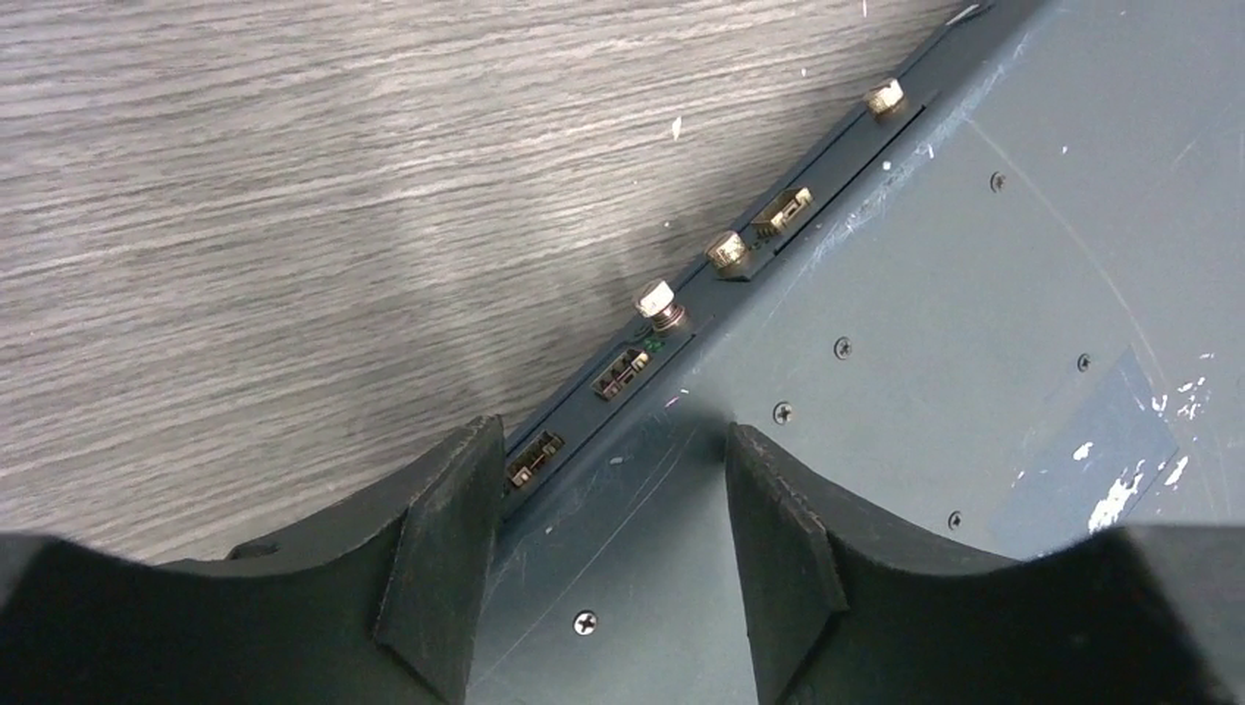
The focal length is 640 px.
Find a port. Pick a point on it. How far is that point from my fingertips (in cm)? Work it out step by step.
Where the fingertips would meet: pixel (611, 432), depth: about 14.9 cm
Port: pixel (629, 363), depth: about 16.4 cm
Forward = object depth - fingertip depth = 16.4 - 14.9 = 1.5 cm
Right of the fingertips: about 0.4 cm
Down from the fingertips: about -1.6 cm
Straight-line distance = sqrt(forward^2 + right^2 + down^2) = sqrt(1.5^2 + 0.4^2 + (-1.6)^2) = 2.2 cm
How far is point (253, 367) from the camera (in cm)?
15.3
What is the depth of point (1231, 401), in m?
0.234
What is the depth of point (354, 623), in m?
0.061
